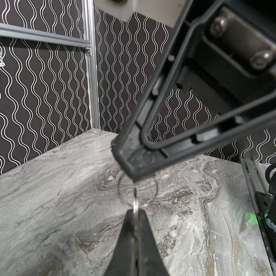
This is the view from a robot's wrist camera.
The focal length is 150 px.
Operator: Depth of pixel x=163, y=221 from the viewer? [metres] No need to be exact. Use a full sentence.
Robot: Pixel x=163, y=221 sits 0.37 m from the camera.
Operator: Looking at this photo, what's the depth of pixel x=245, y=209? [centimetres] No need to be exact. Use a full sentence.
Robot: The range from the camera to pixel x=245, y=209 is 41 cm.
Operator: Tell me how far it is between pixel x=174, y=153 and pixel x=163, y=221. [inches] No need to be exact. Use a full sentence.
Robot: Measured in 3D, the distance from pixel x=174, y=153 to pixel x=163, y=221 is 14 in.
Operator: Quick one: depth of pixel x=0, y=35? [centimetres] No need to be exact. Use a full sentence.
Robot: From the lens, pixel x=0, y=35 is about 42 cm away.
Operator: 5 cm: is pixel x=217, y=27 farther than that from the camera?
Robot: Yes
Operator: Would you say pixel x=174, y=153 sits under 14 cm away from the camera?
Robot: Yes
